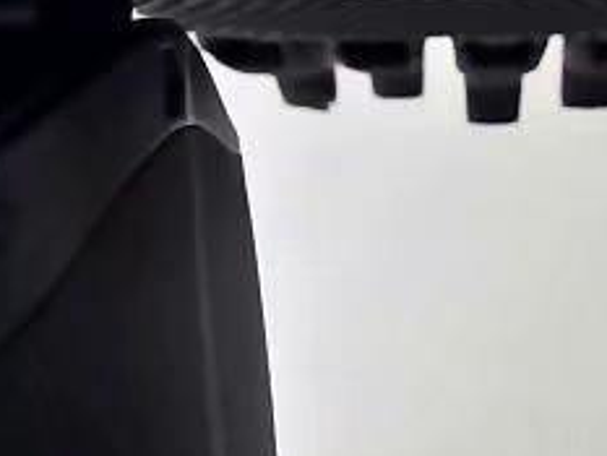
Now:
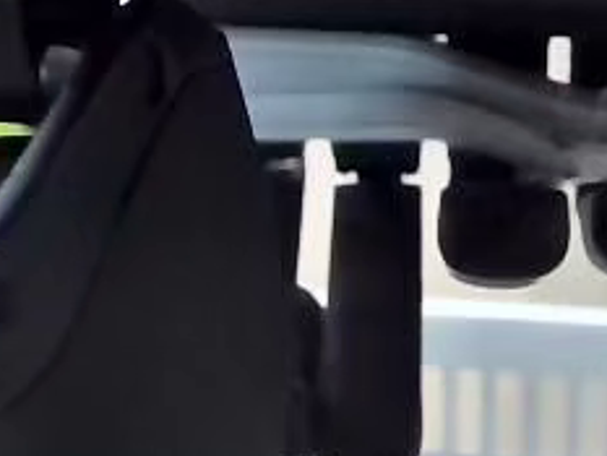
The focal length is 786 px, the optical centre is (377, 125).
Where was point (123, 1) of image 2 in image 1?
on the gripper
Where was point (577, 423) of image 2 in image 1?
out of view
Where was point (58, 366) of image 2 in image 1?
on the gripper
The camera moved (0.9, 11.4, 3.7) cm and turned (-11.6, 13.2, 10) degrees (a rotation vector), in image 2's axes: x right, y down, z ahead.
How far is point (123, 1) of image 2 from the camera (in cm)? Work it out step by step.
In image 1: it moves with the camera, so can't triangulate
Depth ≈ 6.9 cm
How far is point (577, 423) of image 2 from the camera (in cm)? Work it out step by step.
In image 1: out of view, so can't triangulate
Depth ≈ 27.7 cm
